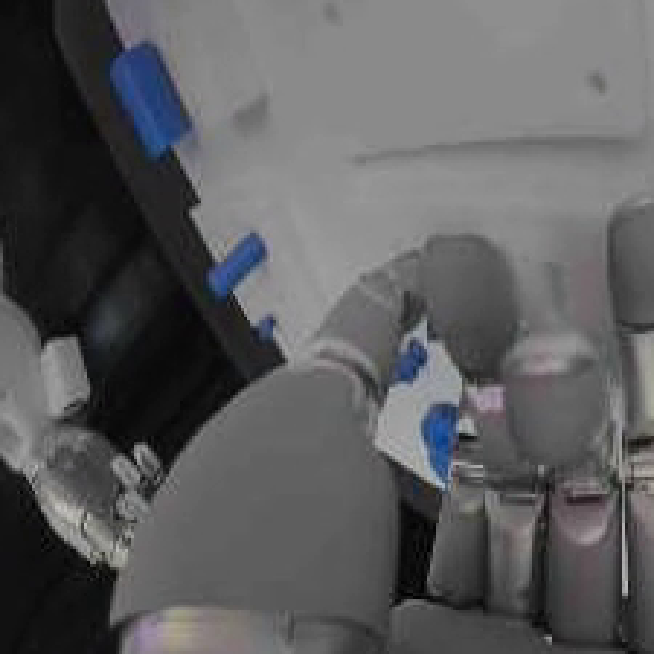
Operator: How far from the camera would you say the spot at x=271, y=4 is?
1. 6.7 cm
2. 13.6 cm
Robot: 2. 13.6 cm
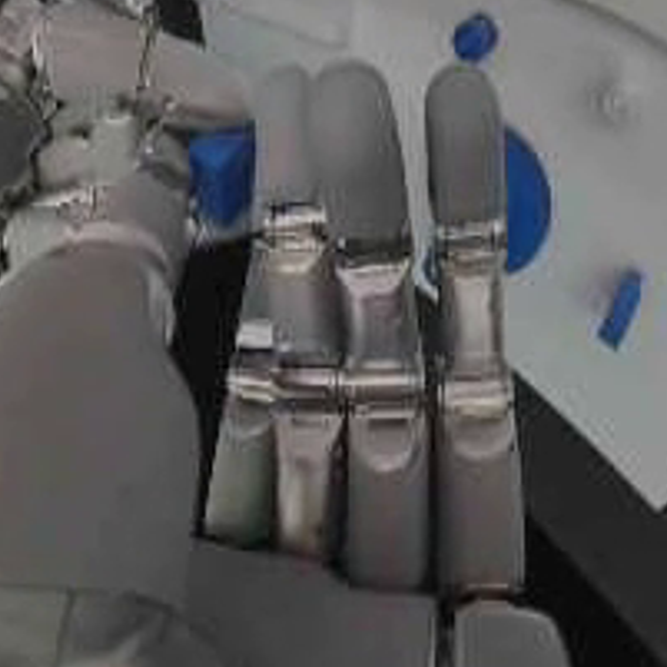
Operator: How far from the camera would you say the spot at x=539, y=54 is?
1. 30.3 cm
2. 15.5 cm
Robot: 2. 15.5 cm
